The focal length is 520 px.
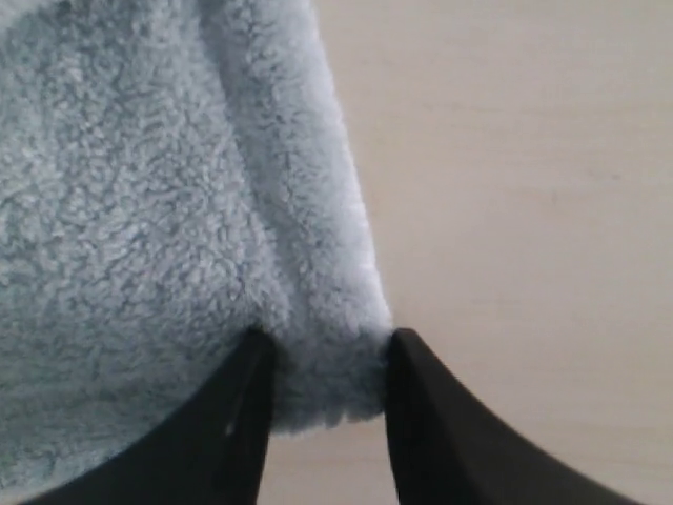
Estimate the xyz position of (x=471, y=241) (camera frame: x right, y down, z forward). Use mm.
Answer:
(32, 3, 120)

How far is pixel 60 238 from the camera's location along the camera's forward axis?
4.22 inches

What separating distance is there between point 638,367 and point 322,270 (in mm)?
83

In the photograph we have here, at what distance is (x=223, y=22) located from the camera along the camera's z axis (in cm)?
10.1

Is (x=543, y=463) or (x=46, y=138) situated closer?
(x=543, y=463)

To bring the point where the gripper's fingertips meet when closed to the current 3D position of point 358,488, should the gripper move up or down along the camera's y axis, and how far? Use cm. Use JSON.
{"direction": "down", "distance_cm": 3.5}

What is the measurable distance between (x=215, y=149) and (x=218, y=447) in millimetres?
58

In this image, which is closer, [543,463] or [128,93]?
[543,463]

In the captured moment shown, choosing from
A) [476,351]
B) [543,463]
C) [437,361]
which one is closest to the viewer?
[543,463]

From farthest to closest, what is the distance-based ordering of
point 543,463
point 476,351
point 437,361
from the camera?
point 476,351, point 437,361, point 543,463

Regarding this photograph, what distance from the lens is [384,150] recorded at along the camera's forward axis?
115mm

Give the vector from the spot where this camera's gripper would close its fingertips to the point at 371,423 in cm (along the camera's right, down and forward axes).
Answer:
(1.0, 1.7, 1.0)

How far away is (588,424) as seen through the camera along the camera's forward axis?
131 millimetres

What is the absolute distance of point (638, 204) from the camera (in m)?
0.119

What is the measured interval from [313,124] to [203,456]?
0.211 ft

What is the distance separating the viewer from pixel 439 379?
0.094m

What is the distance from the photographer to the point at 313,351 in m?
0.115

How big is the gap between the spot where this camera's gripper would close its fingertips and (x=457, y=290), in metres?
0.034

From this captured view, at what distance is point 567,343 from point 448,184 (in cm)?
4.9

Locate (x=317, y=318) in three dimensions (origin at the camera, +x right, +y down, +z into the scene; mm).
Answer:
(-4, 20, 113)

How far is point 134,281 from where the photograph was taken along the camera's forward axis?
0.359 feet

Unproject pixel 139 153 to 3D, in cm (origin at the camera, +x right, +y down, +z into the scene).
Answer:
(-3.9, -1.5, 10.5)

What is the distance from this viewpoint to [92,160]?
10.4 centimetres

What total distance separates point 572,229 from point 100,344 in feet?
0.355

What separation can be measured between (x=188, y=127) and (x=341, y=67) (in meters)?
0.034

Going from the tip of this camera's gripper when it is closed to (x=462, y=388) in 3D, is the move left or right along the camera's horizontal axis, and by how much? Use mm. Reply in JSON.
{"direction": "right", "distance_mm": 23}
